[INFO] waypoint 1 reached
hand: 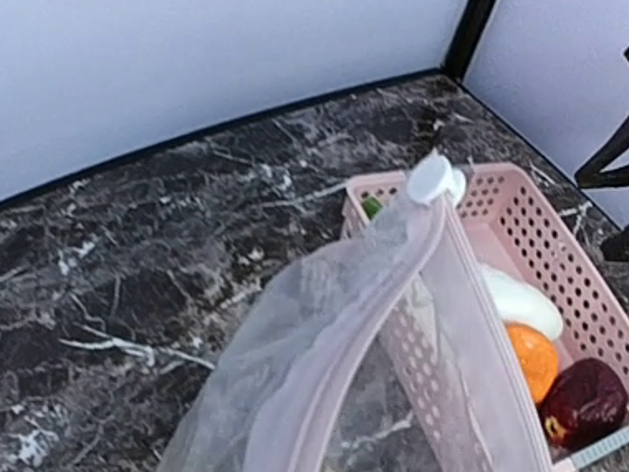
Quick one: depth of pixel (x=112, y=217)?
0.521 m
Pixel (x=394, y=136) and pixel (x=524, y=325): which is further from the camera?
pixel (x=394, y=136)
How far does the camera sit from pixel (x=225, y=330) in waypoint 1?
0.465 m
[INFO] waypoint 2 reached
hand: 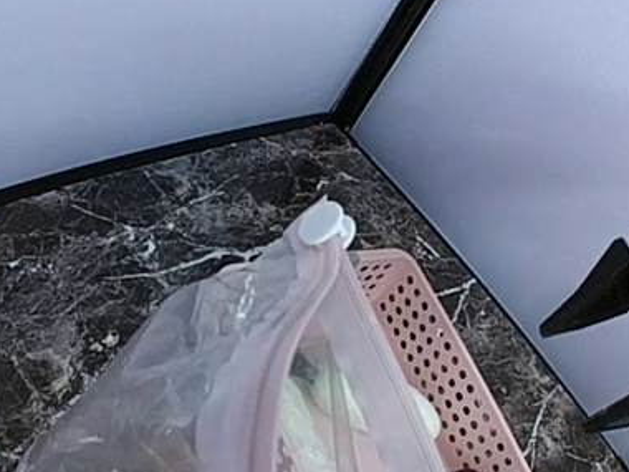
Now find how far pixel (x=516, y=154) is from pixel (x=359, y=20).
0.268 m
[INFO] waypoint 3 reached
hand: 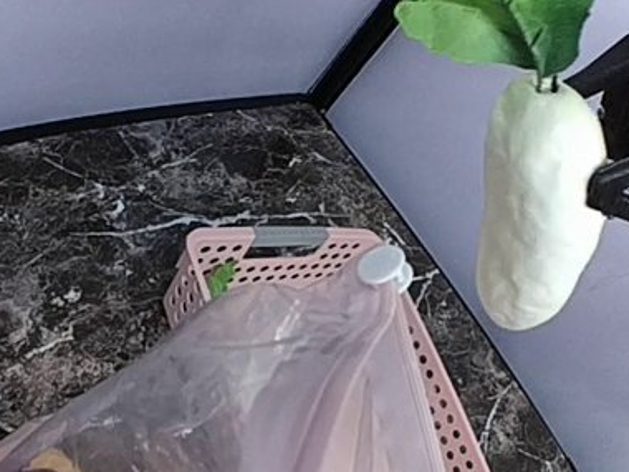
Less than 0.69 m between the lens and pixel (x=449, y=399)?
yes
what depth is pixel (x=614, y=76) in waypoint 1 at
0.687 m
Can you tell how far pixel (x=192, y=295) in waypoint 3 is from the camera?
0.413 m
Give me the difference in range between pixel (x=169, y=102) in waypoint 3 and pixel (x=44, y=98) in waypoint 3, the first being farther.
0.142 m
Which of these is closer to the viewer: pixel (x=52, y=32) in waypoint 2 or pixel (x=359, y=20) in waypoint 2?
pixel (x=52, y=32) in waypoint 2
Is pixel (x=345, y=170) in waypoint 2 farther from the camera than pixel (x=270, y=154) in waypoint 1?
yes
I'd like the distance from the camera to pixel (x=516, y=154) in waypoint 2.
0.713 m
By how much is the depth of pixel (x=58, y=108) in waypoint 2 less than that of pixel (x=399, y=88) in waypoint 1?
0.285 m
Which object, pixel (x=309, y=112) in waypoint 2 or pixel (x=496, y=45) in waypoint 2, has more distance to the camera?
pixel (x=309, y=112) in waypoint 2
